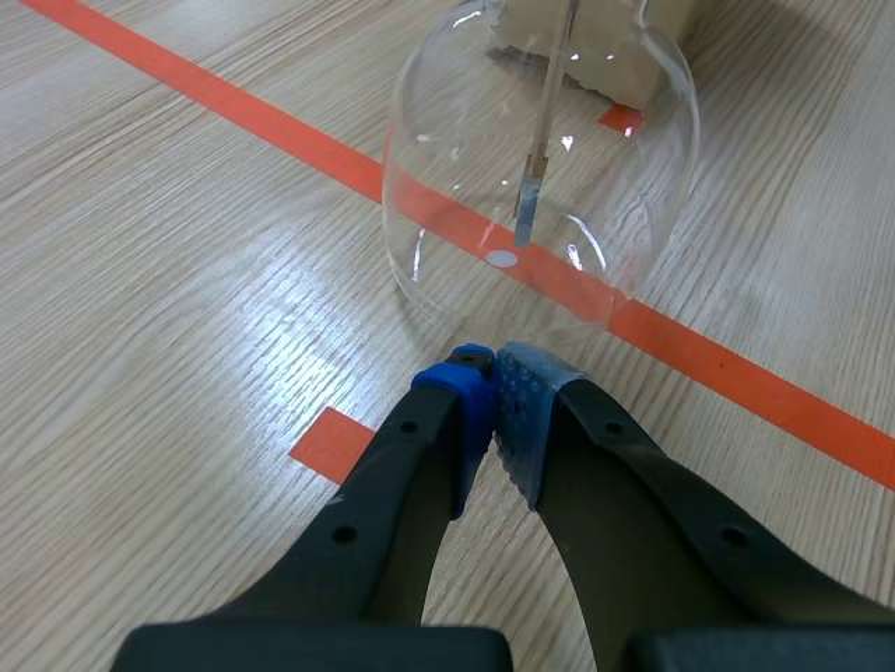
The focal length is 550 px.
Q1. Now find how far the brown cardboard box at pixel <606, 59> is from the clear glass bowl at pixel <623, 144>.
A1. About 46 mm

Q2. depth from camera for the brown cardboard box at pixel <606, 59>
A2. About 266 mm

